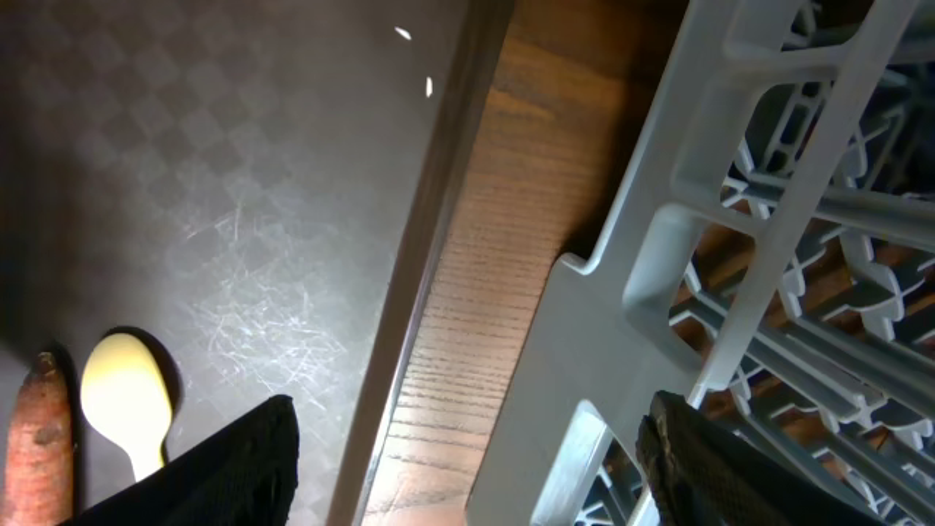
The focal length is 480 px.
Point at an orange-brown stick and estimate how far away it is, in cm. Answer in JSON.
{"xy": [40, 462], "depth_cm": 18.9}
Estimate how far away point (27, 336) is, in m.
0.190
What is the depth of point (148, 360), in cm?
19.6
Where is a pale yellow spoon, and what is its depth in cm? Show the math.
Location: (124, 396)
Endpoints: (91, 424), (164, 388)
Apparent size = sqrt((164 - 91)^2 + (424 - 388)^2) = 81 px
Real size: about 3.5 cm
Depth = focal length * real size / apparent size = 480 * 3.5 / 81 = 20.7 cm
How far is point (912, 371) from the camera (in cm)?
16.8
